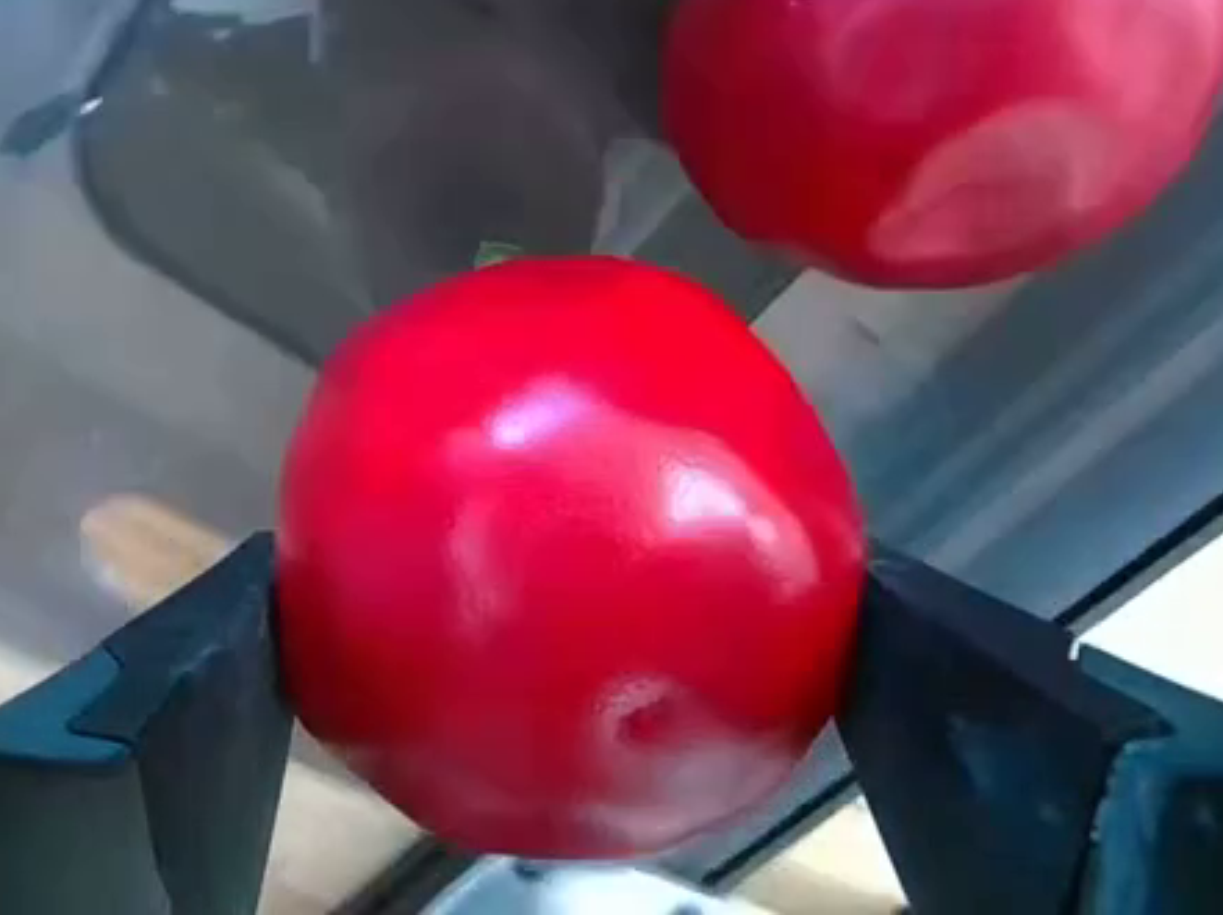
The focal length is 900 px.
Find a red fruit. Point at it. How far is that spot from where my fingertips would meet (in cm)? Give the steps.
Where the fingertips would meet: at (584, 572), depth ~ 10.9 cm
Red fruit: at (569, 591), depth ~ 8.1 cm
Forward = object depth - fingertip depth = 8.1 - 10.9 = -2.8 cm
Right of the fingertips ~ -0.4 cm
Down from the fingertips ~ -0.3 cm
Distance = sqrt(forward**2 + right**2 + down**2) = sqrt((-2.8)**2 + (-0.4)**2 + (-0.3)**2) = 2.8 cm
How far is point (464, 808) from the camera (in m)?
0.090
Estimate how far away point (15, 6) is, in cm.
13.9
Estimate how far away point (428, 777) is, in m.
0.089
